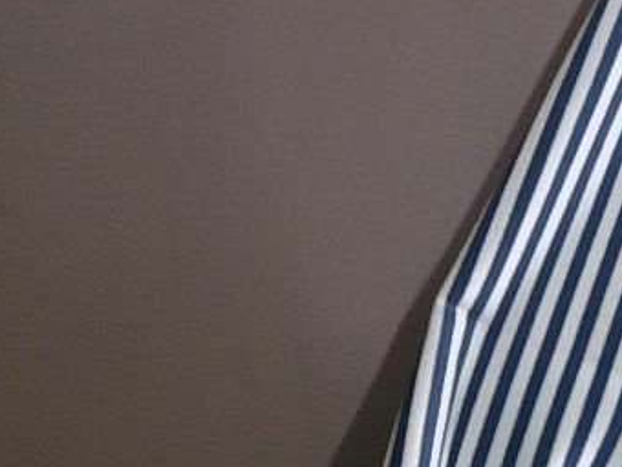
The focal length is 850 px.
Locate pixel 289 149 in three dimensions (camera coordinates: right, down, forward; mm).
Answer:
(-5, -19, 194)

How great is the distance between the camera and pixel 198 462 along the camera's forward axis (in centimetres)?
18.2

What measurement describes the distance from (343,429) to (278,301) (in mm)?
31

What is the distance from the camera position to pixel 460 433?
18.1 cm

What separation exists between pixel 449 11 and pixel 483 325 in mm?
73

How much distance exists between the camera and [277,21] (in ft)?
0.655

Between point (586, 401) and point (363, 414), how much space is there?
0.050 meters

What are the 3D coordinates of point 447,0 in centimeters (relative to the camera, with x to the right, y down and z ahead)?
(3.2, -5.4, 20.1)

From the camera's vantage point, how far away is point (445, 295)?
0.188m

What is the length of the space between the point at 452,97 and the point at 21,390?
11.5 centimetres

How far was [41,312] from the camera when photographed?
18.7 centimetres

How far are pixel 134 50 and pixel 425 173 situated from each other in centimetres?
7.0

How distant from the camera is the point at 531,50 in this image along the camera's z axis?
0.654 ft

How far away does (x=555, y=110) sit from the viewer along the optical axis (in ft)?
0.644

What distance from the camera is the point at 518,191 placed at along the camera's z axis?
0.193m

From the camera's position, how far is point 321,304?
0.188 metres

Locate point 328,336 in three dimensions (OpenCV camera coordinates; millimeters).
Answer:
(4, 23, 187)

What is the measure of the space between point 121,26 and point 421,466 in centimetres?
11.8
